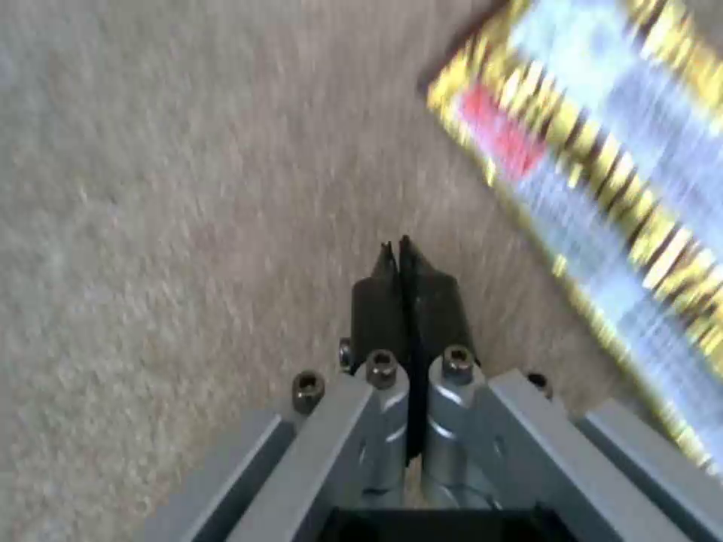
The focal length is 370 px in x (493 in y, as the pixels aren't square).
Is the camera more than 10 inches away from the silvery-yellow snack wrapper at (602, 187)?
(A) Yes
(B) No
B
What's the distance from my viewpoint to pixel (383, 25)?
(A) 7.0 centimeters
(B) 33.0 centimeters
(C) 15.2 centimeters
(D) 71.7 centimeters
C
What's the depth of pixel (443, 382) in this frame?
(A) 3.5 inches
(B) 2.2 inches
A
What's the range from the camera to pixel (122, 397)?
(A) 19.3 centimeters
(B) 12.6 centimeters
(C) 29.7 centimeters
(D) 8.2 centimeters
B
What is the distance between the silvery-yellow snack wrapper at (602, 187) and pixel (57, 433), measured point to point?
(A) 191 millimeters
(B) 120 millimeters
A
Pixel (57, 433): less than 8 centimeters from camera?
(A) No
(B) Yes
A
